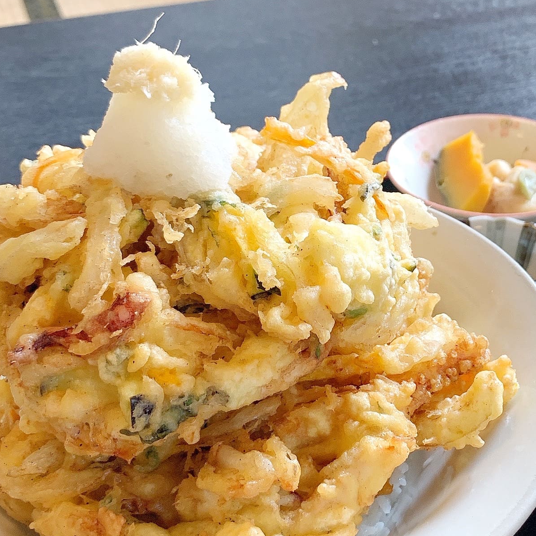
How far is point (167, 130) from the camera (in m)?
0.331
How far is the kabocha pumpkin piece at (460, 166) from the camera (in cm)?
58.4
